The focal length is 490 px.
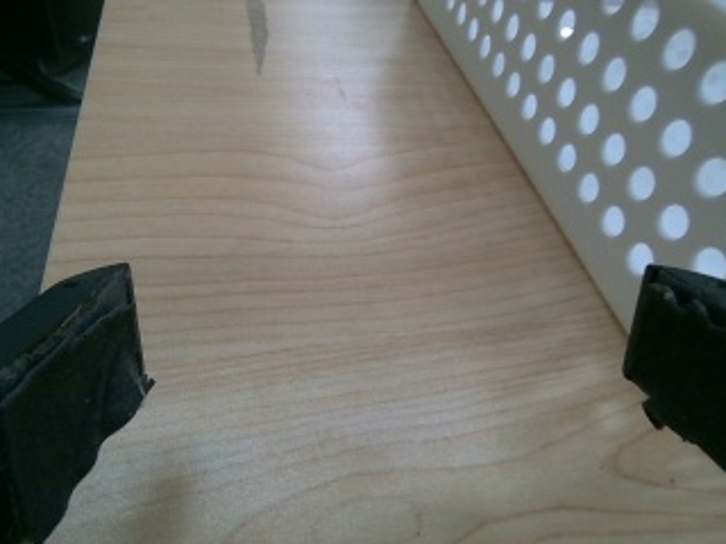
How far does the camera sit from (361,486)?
11.6 centimetres

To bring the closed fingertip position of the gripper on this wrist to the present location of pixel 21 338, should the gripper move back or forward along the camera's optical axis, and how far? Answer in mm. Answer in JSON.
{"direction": "back", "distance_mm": 54}

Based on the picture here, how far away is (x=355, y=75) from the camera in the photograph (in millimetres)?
227

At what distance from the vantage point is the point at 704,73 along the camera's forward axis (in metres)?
0.122

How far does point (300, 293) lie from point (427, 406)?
0.049m

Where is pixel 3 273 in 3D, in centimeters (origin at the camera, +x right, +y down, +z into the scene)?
(-63.5, 0.2, 82.4)

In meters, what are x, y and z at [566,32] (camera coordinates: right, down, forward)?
(0.067, -0.079, 0.166)

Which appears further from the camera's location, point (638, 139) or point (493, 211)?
point (493, 211)

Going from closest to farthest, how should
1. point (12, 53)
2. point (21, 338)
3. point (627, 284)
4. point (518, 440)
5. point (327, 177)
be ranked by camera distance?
point (21, 338) → point (518, 440) → point (627, 284) → point (327, 177) → point (12, 53)

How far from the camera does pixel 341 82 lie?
22.2 centimetres

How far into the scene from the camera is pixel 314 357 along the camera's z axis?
135mm

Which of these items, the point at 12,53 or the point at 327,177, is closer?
the point at 327,177

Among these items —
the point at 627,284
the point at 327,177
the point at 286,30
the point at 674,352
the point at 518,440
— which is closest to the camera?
the point at 674,352

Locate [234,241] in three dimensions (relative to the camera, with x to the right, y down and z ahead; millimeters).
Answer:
(-41, -10, 155)

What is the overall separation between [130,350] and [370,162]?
0.423 ft

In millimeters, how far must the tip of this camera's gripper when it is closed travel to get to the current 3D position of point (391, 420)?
34

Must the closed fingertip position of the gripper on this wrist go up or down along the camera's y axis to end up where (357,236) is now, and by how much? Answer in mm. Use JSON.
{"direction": "up", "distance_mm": 19}

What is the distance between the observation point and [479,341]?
0.484 feet

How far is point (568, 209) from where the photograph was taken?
176 mm

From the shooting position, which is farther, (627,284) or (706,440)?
(627,284)

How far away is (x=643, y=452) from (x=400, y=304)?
0.075m

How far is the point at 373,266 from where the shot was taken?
0.158m

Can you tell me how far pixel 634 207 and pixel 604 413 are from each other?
0.060m

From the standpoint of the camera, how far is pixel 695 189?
12.8cm

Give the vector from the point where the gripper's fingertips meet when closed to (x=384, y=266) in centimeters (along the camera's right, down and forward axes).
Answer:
(0.4, -0.9, 4.5)

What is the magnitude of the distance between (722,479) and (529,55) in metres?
0.148

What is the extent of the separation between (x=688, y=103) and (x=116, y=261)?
6.32 inches
